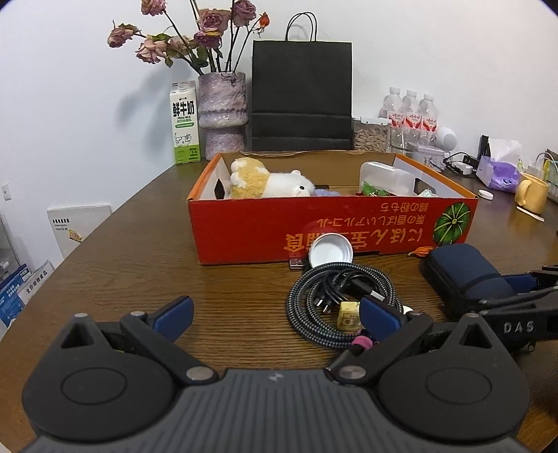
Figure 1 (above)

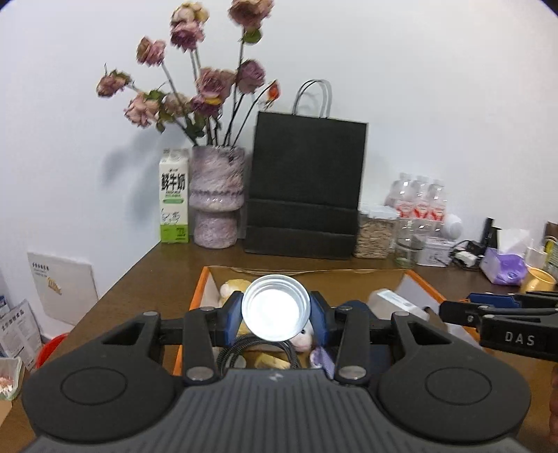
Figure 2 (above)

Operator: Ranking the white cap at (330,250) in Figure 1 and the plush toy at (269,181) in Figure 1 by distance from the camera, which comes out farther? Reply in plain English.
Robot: The plush toy lies farther out.
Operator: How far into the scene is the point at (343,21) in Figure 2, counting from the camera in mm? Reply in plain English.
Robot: That's 535 mm.
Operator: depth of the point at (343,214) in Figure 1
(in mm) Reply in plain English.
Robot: I'd say 241 mm.
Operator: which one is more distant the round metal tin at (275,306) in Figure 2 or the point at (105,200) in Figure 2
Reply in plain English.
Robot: The point at (105,200) in Figure 2 lies farther out.
